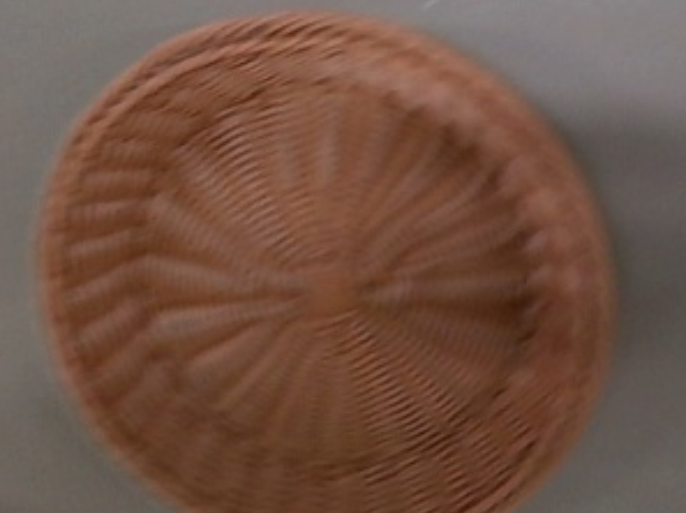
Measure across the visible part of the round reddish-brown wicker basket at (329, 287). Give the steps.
Actual span ≈ 28.7 cm
Edge pixels: (42, 287), (613, 287)
Apparent span = 613 − 42 = 571 px
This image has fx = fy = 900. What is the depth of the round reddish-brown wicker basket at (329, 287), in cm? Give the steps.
Depth = focal length × actual span / apparent span = 900 × 28.7 / 571 = 45.2 cm
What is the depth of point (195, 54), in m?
0.415
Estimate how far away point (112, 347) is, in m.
0.486
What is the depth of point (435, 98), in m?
0.433
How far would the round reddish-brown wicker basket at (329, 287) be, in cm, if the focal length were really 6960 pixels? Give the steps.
Depth = focal length × actual span / apparent span = 6960 × 28.7 / 571 = 349.8 cm
